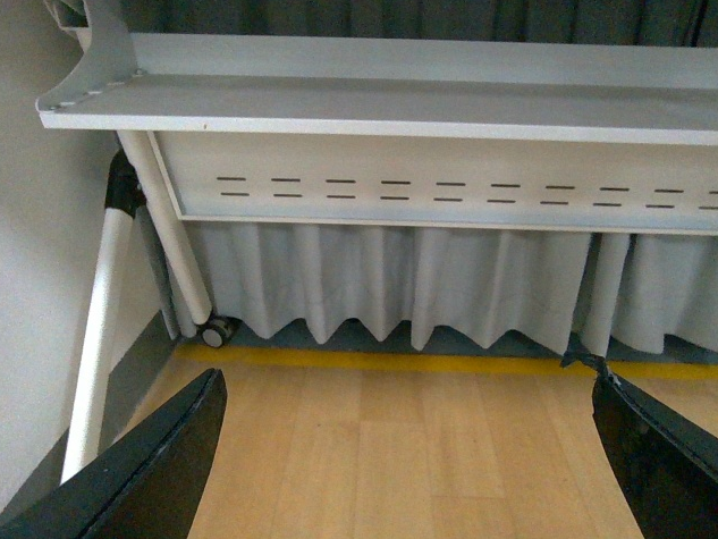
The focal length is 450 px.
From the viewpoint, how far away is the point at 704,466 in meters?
0.070

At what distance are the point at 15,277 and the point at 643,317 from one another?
102.6cm

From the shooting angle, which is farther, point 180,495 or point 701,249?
point 701,249

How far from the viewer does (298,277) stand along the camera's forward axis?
908mm

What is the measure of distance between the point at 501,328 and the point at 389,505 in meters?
0.435

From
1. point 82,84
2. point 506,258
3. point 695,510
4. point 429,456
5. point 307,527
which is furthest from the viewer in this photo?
point 506,258

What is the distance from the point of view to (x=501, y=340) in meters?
0.954

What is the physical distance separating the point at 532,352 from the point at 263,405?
54.6cm

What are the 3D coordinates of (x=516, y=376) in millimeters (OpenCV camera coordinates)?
(306, 207, 874)

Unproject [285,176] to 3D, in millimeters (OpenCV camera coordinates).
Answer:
(-120, -152, 743)

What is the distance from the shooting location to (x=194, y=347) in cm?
91.6

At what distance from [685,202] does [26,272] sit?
3.368ft

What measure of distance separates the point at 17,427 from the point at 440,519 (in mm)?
583

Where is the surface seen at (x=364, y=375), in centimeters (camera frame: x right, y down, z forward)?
(1.1, 20.4, 87.1)

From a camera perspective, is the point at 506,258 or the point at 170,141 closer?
the point at 170,141

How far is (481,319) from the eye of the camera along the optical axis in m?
0.911

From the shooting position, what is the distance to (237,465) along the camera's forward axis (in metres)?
0.712

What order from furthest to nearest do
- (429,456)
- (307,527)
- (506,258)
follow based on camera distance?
(506,258)
(429,456)
(307,527)

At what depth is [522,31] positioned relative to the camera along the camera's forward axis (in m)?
0.716

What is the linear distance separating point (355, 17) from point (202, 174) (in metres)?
0.342

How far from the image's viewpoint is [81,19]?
1.960 ft

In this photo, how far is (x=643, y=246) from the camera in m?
0.799

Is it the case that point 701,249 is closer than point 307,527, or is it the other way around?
point 307,527
